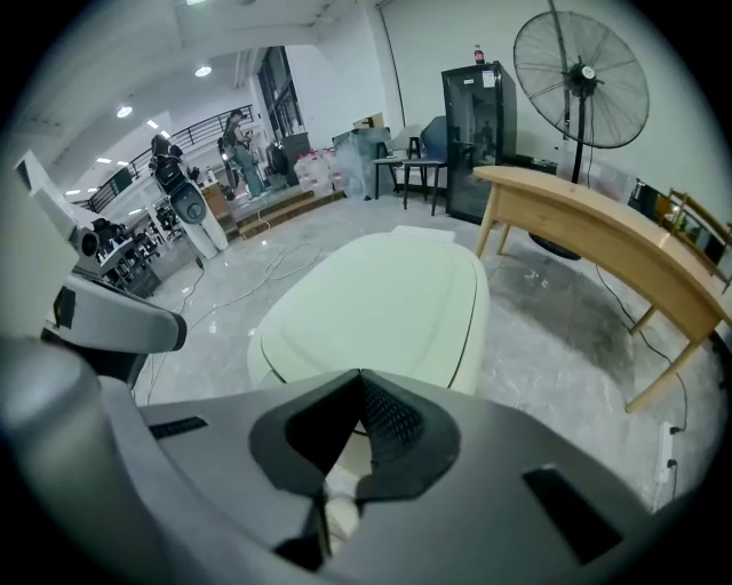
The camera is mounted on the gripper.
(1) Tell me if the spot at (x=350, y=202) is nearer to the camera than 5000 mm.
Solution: yep
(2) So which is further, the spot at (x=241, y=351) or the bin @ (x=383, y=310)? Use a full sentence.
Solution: Comparing how far the spot at (x=241, y=351) and the bin @ (x=383, y=310) are from the camera, the farther is the spot at (x=241, y=351).
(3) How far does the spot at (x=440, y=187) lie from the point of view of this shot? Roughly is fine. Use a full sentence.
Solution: In camera coordinates, the spot at (x=440, y=187) has a depth of 1638 mm.
